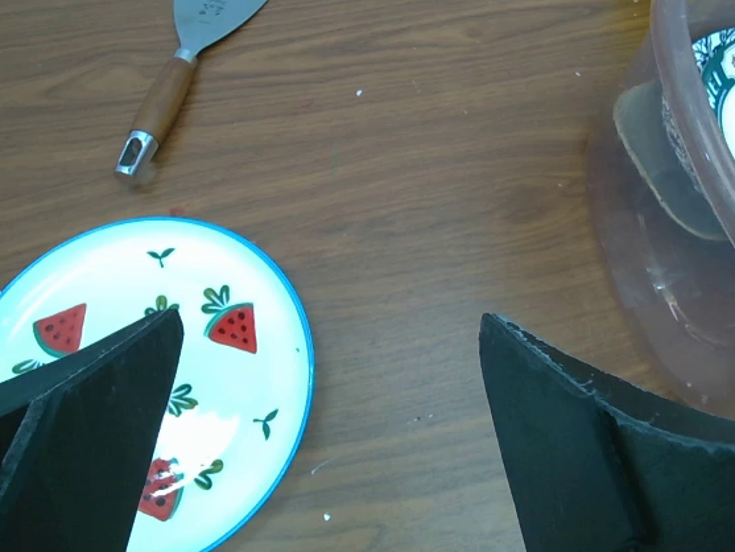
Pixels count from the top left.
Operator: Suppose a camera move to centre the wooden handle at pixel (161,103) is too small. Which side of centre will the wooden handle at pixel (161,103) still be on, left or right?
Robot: left
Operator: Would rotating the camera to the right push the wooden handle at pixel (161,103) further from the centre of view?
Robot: yes
